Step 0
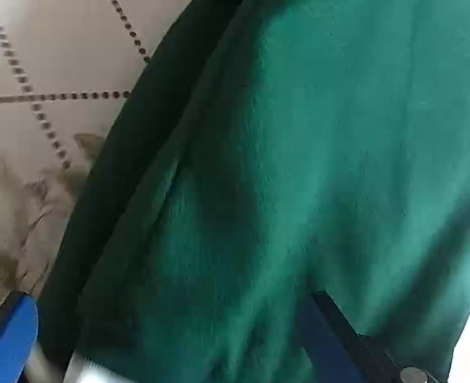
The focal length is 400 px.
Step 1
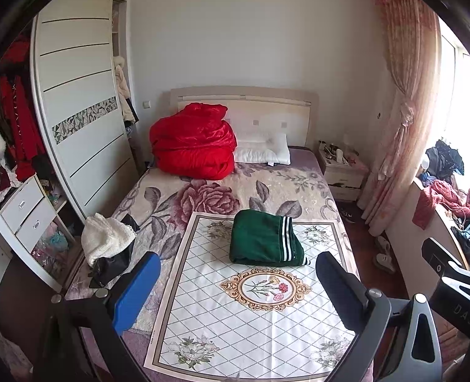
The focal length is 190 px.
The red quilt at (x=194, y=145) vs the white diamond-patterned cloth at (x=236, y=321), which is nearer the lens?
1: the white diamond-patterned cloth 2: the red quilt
1
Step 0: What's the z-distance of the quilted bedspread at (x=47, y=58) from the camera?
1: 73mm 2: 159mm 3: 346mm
2
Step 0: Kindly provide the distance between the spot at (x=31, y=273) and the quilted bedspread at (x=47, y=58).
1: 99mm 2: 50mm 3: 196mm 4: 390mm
1
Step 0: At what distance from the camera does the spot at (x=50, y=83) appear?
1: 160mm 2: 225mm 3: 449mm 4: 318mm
1
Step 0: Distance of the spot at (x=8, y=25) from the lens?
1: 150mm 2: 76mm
1
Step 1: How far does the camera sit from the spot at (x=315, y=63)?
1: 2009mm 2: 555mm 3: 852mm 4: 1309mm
4
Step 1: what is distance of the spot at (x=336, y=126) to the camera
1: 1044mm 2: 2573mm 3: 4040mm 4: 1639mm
4
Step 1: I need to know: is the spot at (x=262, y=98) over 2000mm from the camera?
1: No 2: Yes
1
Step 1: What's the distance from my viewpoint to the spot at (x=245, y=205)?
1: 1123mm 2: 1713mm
1
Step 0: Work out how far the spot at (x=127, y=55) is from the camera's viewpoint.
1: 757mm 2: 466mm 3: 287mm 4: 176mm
4
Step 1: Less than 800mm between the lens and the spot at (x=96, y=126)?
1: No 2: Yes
1
